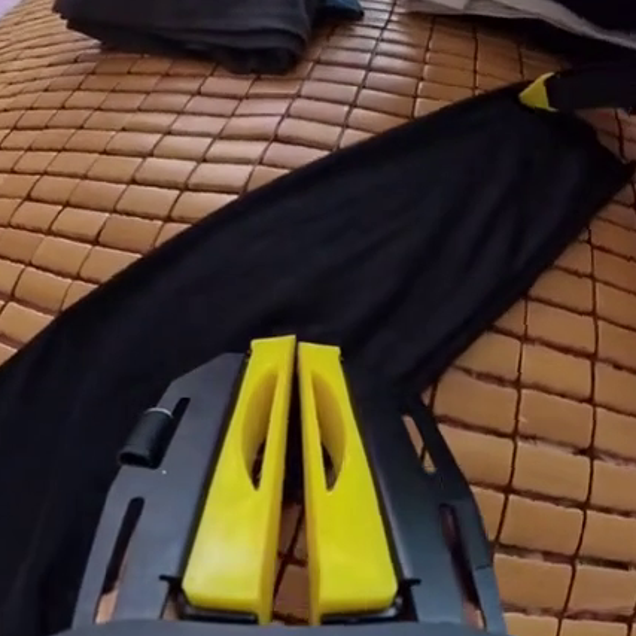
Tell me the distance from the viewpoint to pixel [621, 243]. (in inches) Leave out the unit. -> 9.9
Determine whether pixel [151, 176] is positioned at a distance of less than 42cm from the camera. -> Yes
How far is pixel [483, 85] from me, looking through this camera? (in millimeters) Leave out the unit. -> 329
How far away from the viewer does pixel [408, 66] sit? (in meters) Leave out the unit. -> 0.342
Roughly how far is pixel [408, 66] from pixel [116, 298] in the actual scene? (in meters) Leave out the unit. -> 0.317
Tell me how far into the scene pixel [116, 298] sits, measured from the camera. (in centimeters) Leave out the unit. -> 22.8
